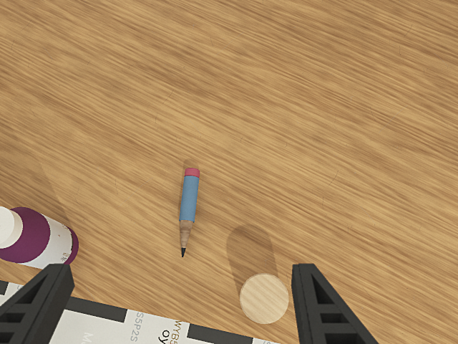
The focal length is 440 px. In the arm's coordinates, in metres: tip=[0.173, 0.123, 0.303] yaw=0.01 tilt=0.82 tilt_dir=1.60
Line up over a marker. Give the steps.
Marker: at (188, 205)
Where the gripper would land if lowered straight down: (227, 302)
Error right in the picture ~ -0.037 m
Error up in the picture ~ 0.090 m
Picture right, in the arm's axes = (cos(yaw), sin(yaw)) = (cos(0.01), sin(0.01)) = (1.000, 0.010)
Picture up, in the arm's axes = (-sin(yaw), cos(yaw)) = (-0.010, 1.000)
Move = error right * picture right + error up * picture up = -0.037 * (1.000, 0.010) + 0.090 * (-0.010, 1.000) = (-0.038, 0.090) m
Goal = tip + move = (0.173, 0.123) + (-0.038, 0.090) = (0.135, 0.213) m
Distance to move = sqrt((-0.038)**2 + 0.090**2) = 0.098 m
Lined up before the move (within 0.02 m)? 0.098 >= 0.02, so no
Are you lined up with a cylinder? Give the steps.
Cylinder: at (264, 298)
Where the gripper would land if lowered straight down: (227, 302)
Error right in the picture ~ 0.033 m
Error up in the picture ~ 0.002 m
Picture right, in the arm's axes = (cos(yaw), sin(yaw)) = (cos(0.01), sin(0.01)) = (1.000, 0.010)
Picture up, in the arm's axes = (-sin(yaw), cos(yaw)) = (-0.010, 1.000)
Move = error right * picture right + error up * picture up = 0.033 * (1.000, 0.010) + 0.002 * (-0.010, 1.000) = (0.033, 0.002) m
Goal = tip + move = (0.173, 0.123) + (0.033, 0.002) = (0.206, 0.125) m
Distance to move = sqrt(0.033**2 + 0.002**2) = 0.033 m
Lined up (within 0.02 m)? 0.033 >= 0.02, so no
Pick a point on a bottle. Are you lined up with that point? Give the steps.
Bottle: at (35, 239)
Where the gripper would land if lowered straight down: (227, 302)
Error right in the picture ~ -0.150 m
Error up in the picture ~ 0.046 m
Picture right, in the arm's axes = (cos(yaw), sin(yaw)) = (cos(0.01), sin(0.01)) = (1.000, 0.010)
Picture up, in the arm's axes = (-sin(yaw), cos(yaw)) = (-0.010, 1.000)
Move = error right * picture right + error up * picture up = -0.150 * (1.000, 0.010) + 0.046 * (-0.010, 1.000) = (-0.150, 0.044) m
Goal = tip + move = (0.173, 0.123) + (-0.150, 0.044) = (0.023, 0.167) m
Distance to move = sqrt((-0.150)**2 + 0.044**2) = 0.156 m
Lined up (within 0.02 m)? 0.156 >= 0.02, so no
